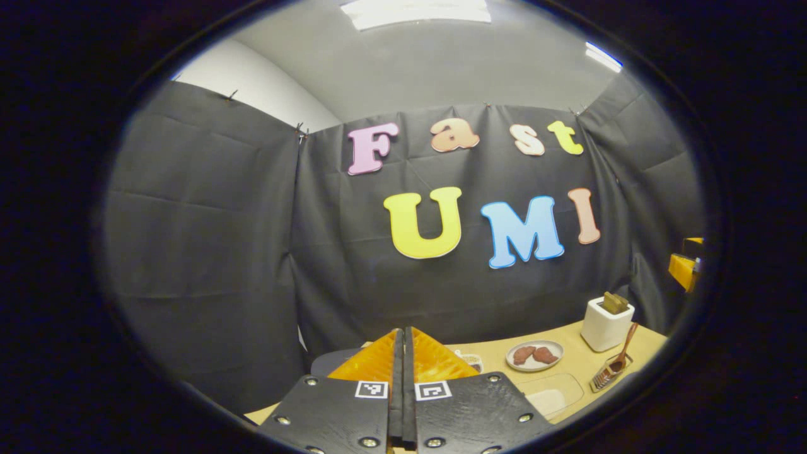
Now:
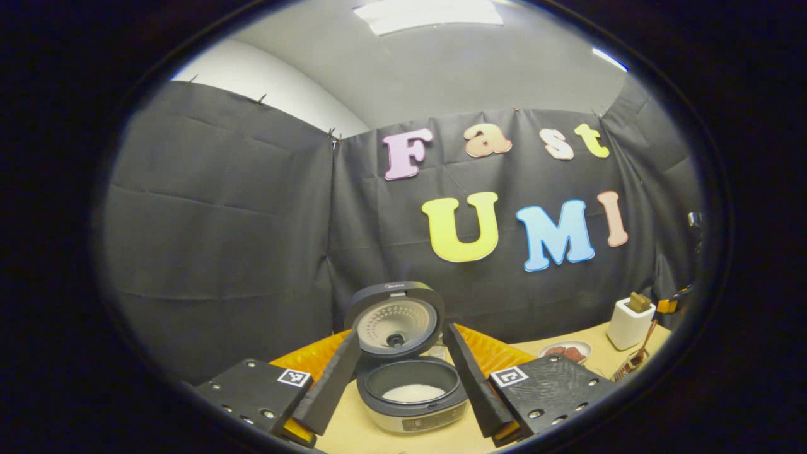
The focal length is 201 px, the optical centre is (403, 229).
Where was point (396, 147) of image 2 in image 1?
[361, 142]
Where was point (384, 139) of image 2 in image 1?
[350, 133]
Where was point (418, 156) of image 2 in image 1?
[383, 151]
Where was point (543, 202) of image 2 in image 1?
[509, 197]
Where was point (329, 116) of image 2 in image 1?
[299, 111]
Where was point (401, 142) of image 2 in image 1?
[367, 136]
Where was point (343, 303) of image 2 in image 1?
[307, 300]
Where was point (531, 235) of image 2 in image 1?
[496, 231]
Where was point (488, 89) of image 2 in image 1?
[464, 86]
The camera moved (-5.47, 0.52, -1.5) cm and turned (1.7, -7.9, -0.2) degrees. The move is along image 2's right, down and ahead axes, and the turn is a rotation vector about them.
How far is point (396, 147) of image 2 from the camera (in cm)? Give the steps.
Same point in image 1: (361, 142)
Lens distortion: too large to triangulate
Depth ≈ 116.7 cm
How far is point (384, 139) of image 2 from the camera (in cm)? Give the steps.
Same point in image 1: (350, 133)
Lens distortion: too large to triangulate
Depth ≈ 122.1 cm
